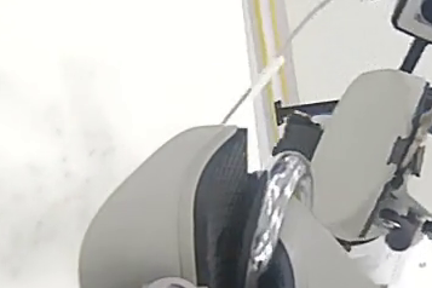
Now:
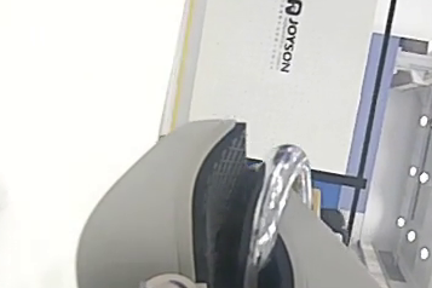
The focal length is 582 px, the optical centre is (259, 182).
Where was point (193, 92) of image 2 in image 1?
[292, 51]
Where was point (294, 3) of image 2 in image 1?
out of view
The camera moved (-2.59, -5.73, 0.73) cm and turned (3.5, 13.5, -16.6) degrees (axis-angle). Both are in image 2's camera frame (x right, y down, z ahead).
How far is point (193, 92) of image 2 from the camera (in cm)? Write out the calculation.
Same point in image 1: (292, 51)
Lens distortion: small
Corrected for the turn = (292, 51) rotated by (-3.5, -13.5, 16.6) degrees = (187, 82)
Parallax in y = 82 - 92 = -10 px
Pixels from centre = 82 - 182 = -100 px
Depth = (focal length * move down - pixels from centre * move ahead) / parallax = (582 * (-5.73) - (-100) * 0.73) / (-10) = (-3334.86 - (-73)) / (-10) = -3261.86 / (-10) = 326.2 cm
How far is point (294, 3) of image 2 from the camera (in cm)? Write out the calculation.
Same point in image 1: out of view, so can't triangulate
Depth: about 303.6 cm
